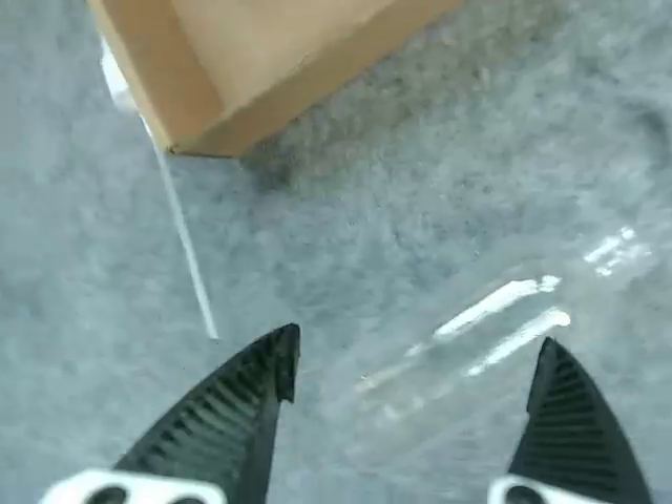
Judge whether the tube at (189, 252) lies more than 30 centimetres away from the camera.
Options: Yes | No
=> No
nearer the camera? point (78, 114) or point (267, 124)
Options: point (267, 124) | point (78, 114)
=> point (267, 124)
Which is the far one, point (260, 322) or point (40, 288)?
Options: point (40, 288) | point (260, 322)
=> point (40, 288)
